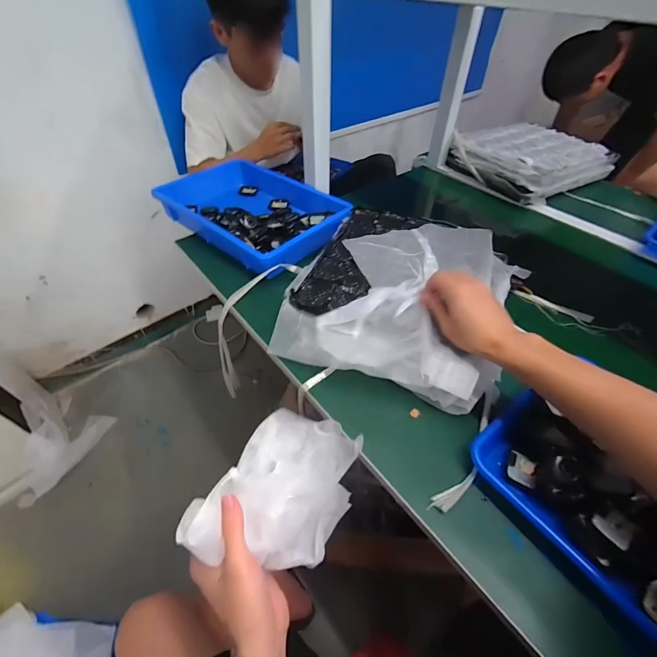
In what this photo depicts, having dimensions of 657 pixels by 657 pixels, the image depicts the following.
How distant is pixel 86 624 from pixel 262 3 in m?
1.31

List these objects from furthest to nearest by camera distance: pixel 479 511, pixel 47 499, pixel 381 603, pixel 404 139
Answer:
1. pixel 404 139
2. pixel 47 499
3. pixel 381 603
4. pixel 479 511

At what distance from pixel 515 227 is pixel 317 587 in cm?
105.9

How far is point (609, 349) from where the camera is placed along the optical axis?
53.0 cm

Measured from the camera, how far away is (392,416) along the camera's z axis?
17.10 inches

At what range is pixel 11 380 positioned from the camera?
1.08 metres

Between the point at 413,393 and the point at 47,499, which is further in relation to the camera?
the point at 47,499

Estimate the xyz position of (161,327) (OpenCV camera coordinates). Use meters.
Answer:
(-0.699, -0.005, 1.380)

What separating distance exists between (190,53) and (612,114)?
2.38m

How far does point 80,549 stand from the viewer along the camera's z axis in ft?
3.20

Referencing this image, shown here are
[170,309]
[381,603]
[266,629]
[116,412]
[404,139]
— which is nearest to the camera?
[266,629]

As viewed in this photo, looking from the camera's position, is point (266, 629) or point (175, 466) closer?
point (266, 629)

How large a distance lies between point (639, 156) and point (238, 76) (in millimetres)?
1457

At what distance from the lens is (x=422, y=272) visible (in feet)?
1.67

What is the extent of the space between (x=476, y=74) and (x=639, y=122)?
3.008 feet

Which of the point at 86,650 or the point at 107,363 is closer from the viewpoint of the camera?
the point at 86,650

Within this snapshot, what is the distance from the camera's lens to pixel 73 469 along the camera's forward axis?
1.05 m

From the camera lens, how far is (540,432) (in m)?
0.39

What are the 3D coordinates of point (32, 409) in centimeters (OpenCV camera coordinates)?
(-90.8, 24.9, 101.3)

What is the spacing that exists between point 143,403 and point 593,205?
59.61 inches

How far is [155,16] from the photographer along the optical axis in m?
0.79

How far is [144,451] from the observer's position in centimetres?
112.5

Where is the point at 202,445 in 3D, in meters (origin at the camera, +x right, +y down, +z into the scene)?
(-0.457, 0.427, 1.202)
